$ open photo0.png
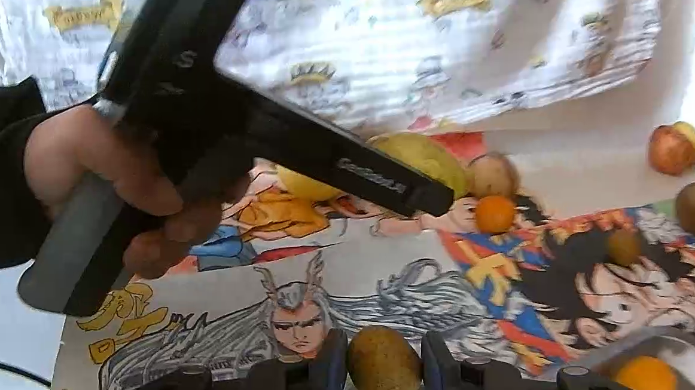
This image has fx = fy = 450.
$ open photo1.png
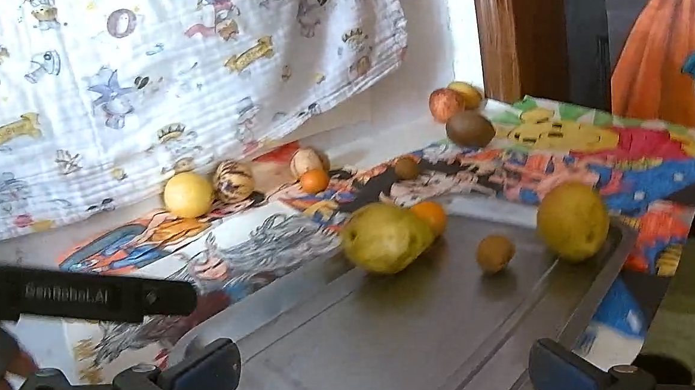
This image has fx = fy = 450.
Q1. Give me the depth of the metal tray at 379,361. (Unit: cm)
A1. 24.7cm

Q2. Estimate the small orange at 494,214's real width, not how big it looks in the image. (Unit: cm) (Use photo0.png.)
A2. 3.3cm

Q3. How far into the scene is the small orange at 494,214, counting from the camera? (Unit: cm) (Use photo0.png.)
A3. 33.0cm

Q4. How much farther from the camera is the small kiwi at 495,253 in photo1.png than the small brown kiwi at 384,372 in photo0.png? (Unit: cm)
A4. 17.4cm

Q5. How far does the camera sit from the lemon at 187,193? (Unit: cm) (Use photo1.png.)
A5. 47.2cm

